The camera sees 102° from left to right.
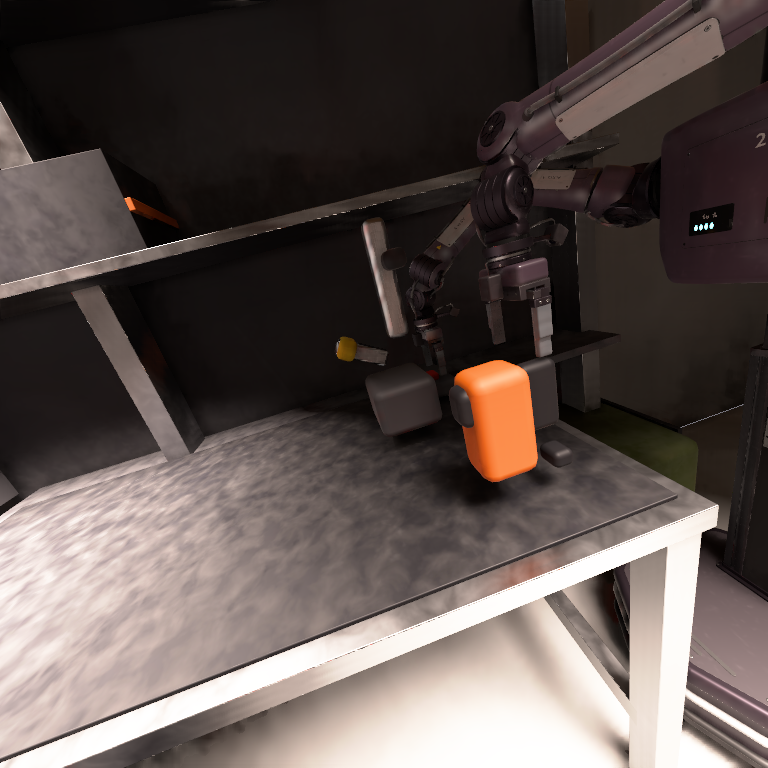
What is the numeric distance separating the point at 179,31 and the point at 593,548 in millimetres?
1615

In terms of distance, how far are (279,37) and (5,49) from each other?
729 millimetres

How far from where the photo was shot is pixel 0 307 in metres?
0.850

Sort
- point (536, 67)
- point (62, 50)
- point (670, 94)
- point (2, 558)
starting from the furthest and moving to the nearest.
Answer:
point (670, 94) > point (536, 67) > point (62, 50) > point (2, 558)

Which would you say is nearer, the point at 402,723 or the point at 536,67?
the point at 402,723

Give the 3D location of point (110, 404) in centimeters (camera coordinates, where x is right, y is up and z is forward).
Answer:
(-102.1, -7.7, 115.1)

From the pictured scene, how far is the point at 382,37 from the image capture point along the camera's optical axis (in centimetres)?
99.7

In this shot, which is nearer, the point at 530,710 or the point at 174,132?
the point at 530,710

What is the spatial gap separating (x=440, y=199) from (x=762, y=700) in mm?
1465

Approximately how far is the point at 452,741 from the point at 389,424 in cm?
96.3

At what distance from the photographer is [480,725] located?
2.937 ft

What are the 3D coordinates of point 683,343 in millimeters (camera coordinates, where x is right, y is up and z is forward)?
(1610, 218, 1657)

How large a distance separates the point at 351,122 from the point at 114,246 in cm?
83.0

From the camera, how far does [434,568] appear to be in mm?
446

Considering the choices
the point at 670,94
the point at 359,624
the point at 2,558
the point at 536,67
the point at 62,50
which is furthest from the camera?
the point at 670,94

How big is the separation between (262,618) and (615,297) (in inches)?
72.51

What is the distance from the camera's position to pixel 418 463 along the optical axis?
0.693 meters

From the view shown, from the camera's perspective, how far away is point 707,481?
1.446 meters

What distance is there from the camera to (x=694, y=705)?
743mm

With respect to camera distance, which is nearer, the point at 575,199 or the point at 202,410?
the point at 575,199

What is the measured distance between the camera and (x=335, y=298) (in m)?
1.195

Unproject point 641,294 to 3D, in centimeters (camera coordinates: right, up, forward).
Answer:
(127.3, 44.3, 152.4)

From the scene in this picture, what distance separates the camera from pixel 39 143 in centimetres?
84.9
